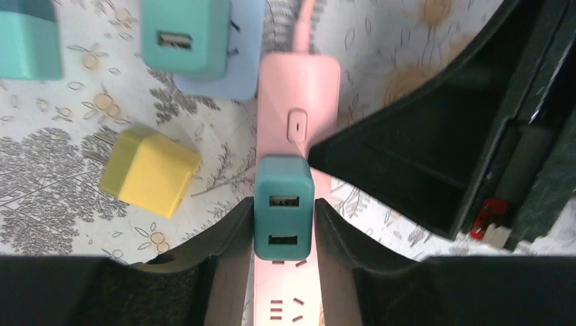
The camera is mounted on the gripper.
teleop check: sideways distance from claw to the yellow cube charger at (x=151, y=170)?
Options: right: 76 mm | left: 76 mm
left: 76 mm
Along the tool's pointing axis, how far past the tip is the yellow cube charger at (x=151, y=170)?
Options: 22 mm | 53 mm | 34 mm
22 mm
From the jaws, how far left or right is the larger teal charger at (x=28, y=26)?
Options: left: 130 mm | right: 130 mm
left: 130 mm
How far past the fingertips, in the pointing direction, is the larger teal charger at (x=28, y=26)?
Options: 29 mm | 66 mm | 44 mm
66 mm
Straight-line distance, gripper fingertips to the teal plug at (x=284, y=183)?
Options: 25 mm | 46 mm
25 mm
